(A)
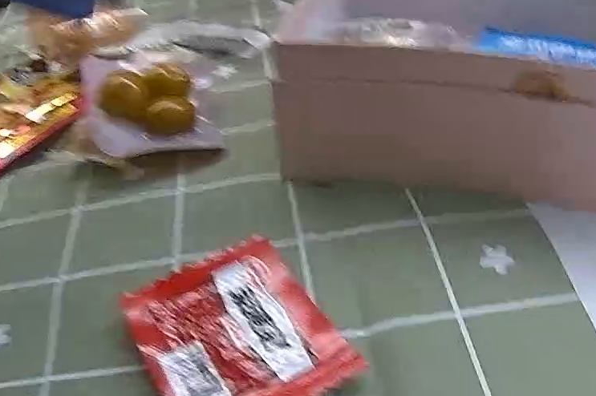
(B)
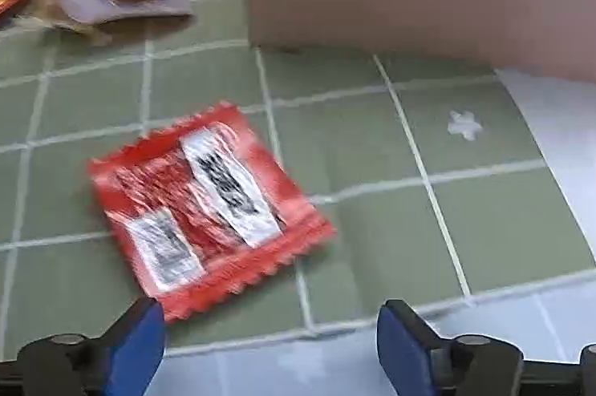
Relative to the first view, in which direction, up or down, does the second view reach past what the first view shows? down
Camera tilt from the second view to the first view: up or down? up
